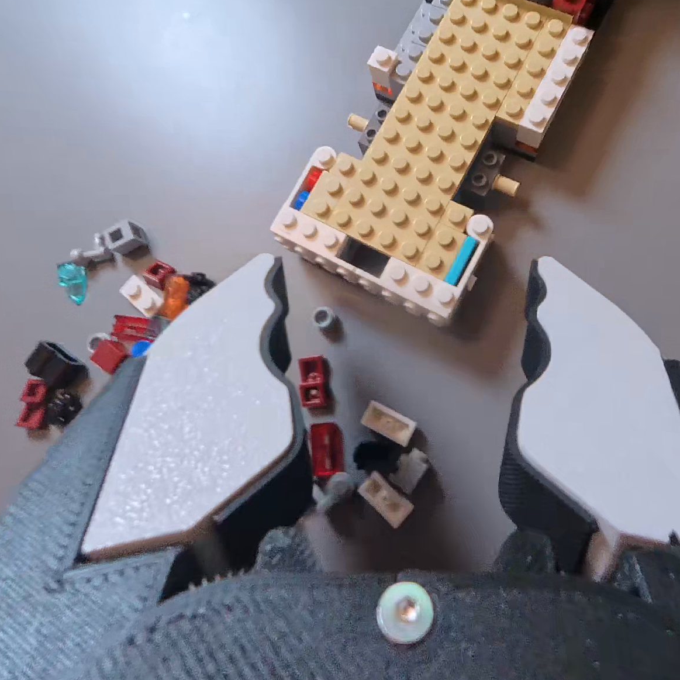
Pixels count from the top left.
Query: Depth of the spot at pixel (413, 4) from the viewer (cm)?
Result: 17.0 centimetres.
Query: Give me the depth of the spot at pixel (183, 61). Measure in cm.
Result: 19.3 centimetres.
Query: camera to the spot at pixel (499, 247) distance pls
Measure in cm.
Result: 15.3 centimetres.
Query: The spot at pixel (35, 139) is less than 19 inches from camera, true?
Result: Yes.
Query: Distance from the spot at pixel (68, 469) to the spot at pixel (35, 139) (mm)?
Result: 183 millimetres.
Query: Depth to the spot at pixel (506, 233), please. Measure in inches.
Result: 6.0 inches.
